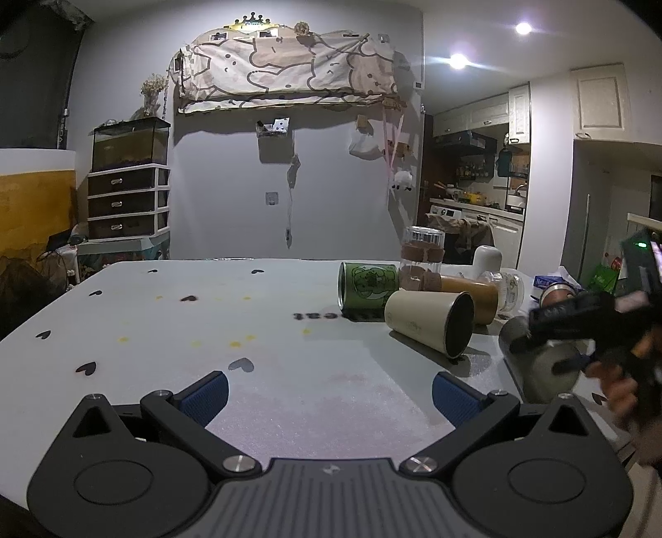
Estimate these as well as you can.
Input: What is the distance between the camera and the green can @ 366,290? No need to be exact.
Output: 45 cm
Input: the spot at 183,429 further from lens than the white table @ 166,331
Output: Nope
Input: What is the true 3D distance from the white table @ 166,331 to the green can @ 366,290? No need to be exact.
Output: 29 cm
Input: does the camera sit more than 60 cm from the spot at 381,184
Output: Yep
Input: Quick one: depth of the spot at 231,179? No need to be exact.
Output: 121 cm
